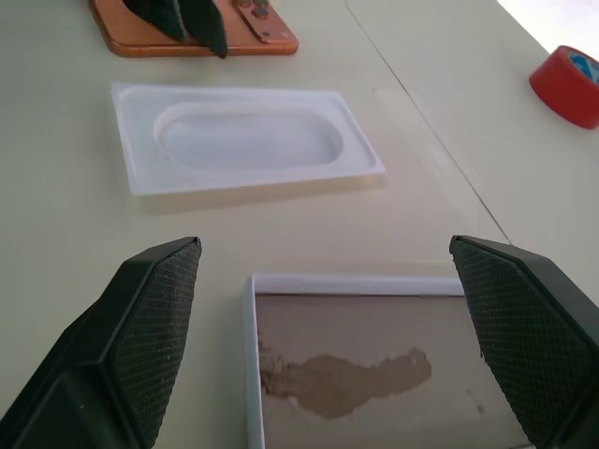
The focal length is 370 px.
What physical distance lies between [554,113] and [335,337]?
0.479 m

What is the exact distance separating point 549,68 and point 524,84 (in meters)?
0.032

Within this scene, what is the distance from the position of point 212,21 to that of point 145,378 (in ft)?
0.925

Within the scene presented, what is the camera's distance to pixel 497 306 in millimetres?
79

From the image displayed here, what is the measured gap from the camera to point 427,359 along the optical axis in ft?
0.677

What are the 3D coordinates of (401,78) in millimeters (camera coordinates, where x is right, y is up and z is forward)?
(117, 161, 405)

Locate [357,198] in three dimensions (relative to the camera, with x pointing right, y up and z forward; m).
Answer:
(0.046, 0.019, 0.272)

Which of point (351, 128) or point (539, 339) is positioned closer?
point (539, 339)

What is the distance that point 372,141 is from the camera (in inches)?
12.62

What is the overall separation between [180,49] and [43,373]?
0.285 metres

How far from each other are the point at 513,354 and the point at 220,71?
0.303m

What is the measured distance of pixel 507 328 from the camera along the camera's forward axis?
2.98 inches

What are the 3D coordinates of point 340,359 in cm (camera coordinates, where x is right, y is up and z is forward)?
(2.4, -7.0, 19.2)

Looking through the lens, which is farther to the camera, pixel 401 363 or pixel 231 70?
pixel 231 70

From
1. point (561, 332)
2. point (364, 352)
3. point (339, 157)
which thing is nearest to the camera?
point (561, 332)

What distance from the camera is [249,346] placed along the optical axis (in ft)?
0.569

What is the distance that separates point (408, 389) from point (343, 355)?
0.129 ft

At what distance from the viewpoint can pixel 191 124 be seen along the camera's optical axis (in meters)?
0.262

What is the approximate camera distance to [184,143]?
9.78 inches

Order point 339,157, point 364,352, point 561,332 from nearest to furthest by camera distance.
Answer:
1. point 561,332
2. point 364,352
3. point 339,157

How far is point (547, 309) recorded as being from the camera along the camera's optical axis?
0.210 ft

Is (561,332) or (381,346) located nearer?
(561,332)

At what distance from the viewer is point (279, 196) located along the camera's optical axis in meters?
0.248
